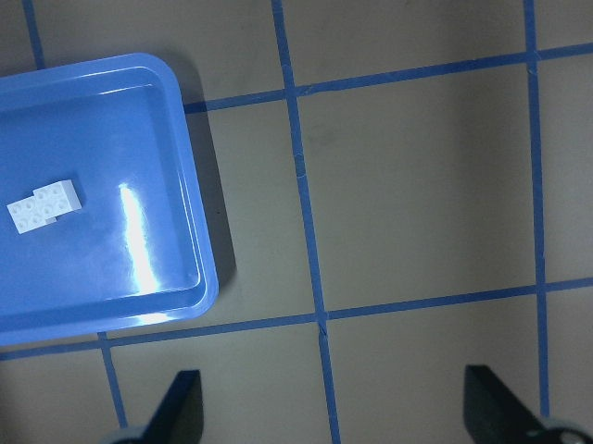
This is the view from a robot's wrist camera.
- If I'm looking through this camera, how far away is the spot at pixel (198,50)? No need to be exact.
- Maybe 42 cm.
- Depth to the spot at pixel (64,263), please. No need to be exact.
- 47 cm or so.
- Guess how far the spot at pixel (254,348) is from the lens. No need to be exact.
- It's about 48 cm away.
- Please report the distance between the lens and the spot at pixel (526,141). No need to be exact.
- That's 43 cm.
